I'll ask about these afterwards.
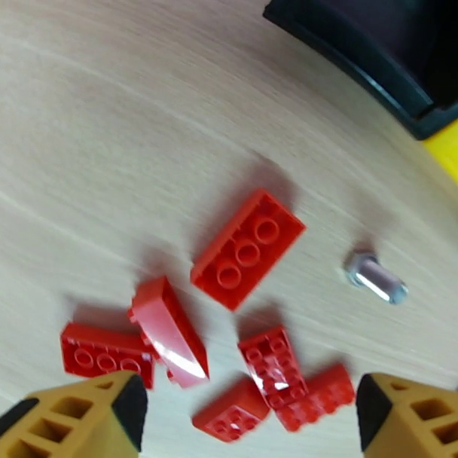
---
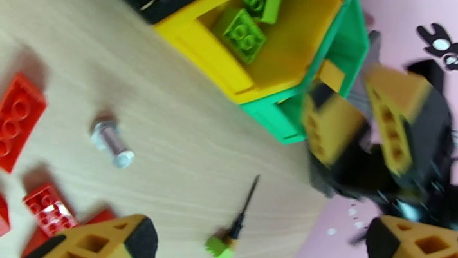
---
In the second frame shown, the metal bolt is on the left.
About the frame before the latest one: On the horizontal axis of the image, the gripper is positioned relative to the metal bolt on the left.
